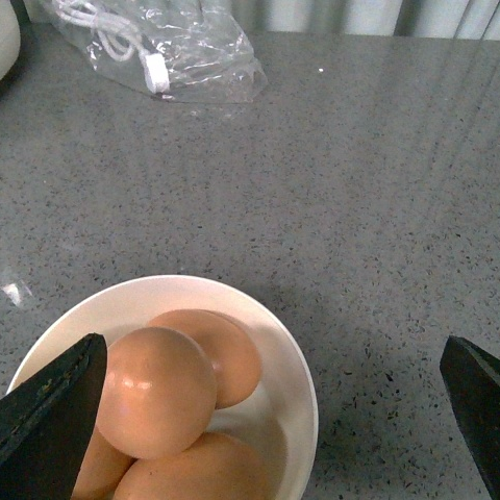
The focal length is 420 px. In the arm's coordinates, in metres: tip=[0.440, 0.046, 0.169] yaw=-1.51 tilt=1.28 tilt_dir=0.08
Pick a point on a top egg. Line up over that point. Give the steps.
Top egg: at (156, 391)
Spot straight below the gripper: (258, 453)
Offset right in the picture: about -0.031 m
Offset up in the picture: about 0.003 m
Picture right, in the arm's axes = (cos(yaw), sin(yaw)) = (cos(-1.51), sin(-1.51)) = (0.061, -0.998)
Picture up, in the arm's axes = (-sin(yaw), cos(yaw)) = (0.998, 0.061)
Move = offset right * picture right + offset up * picture up = -0.031 * (0.061, -0.998) + 0.003 * (0.998, 0.061) = (0.001, 0.031) m
Goal = tip + move = (0.440, 0.046) + (0.001, 0.031) = (0.441, 0.077) m
Distance to move = sqrt(0.001^2 + 0.031^2) = 0.031 m
Lined up before the move (within 0.02 m)? 0.031 >= 0.02, so no
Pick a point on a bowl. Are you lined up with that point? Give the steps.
Bowl: at (293, 365)
Spot straight below the gripper: (258, 453)
Offset right in the picture: about 0.015 m
Offset up in the picture: about 0.030 m
Picture right, in the arm's axes = (cos(yaw), sin(yaw)) = (cos(-1.51), sin(-1.51)) = (0.061, -0.998)
Picture up, in the arm's axes = (-sin(yaw), cos(yaw)) = (0.998, 0.061)
Move = offset right * picture right + offset up * picture up = 0.015 * (0.061, -0.998) + 0.030 * (0.998, 0.061) = (0.031, -0.013) m
Goal = tip + move = (0.440, 0.046) + (0.031, -0.013) = (0.471, 0.033) m
Distance to move = sqrt(0.031^2 + (-0.013)^2) = 0.034 m
Lined up (within 0.02 m)? 0.034 >= 0.02, so no
